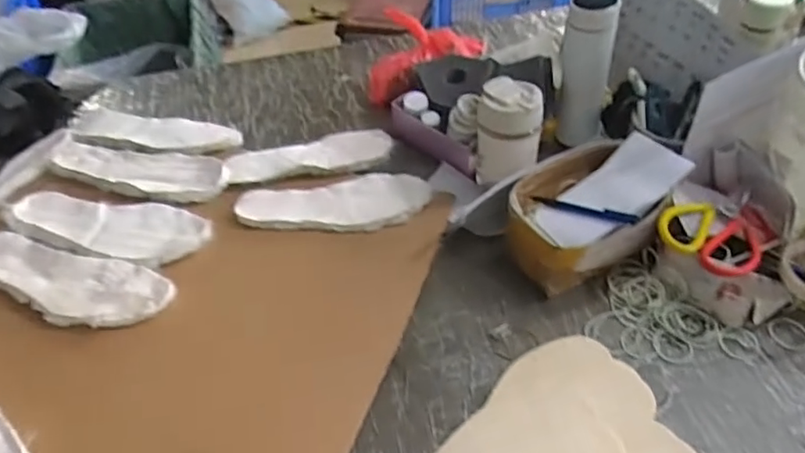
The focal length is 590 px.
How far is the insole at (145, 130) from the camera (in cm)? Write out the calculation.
Edge pixels: (72, 121), (241, 145)
True span ≈ 26.9 cm
Span in pixels = √((241 − 72)² + (145 − 121)²) = 171 px
Distance = focal length × true span / span in pixels = 590 × 26.9 / 171 = 92.8 cm
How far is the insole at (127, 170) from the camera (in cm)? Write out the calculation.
Edge pixels: (48, 163), (227, 183)
True span ≈ 25.8 cm
Span in pixels = √((227 − 48)² + (183 − 163)²) = 180 px
Distance = focal length × true span / span in pixels = 590 × 25.8 / 180 = 84.6 cm
